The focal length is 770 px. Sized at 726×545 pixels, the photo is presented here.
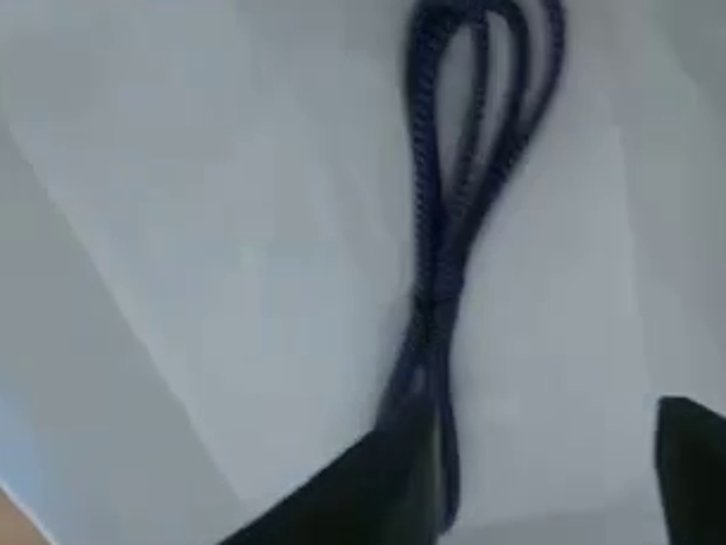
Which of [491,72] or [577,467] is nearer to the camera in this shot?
[491,72]

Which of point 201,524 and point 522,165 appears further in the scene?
point 201,524

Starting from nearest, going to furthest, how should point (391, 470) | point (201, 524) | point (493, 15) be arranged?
point (391, 470)
point (493, 15)
point (201, 524)

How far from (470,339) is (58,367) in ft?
0.349

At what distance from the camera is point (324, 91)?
0.538 feet

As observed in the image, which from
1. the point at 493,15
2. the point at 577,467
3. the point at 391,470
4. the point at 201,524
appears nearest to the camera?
the point at 391,470

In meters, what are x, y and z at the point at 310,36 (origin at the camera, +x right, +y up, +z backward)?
(-0.010, 0.047, -0.158)

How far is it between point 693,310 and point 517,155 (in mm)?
64

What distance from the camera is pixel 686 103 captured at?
6.17 inches

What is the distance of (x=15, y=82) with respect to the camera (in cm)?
17.0

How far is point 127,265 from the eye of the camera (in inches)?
7.57

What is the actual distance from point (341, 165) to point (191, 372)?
7.3cm

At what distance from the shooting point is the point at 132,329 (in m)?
0.203

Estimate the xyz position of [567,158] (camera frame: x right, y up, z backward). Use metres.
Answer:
(0.045, 0.025, -0.166)

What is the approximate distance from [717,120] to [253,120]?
9.9 cm

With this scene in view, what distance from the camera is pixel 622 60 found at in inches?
6.05

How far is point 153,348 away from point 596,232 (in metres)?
0.115

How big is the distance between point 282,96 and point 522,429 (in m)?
0.110

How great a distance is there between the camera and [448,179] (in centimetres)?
17.1

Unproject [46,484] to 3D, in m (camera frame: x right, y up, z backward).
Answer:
(-0.090, -0.062, -0.238)

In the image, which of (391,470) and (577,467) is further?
(577,467)

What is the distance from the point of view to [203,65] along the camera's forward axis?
16.4cm

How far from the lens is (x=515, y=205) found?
17.4 cm
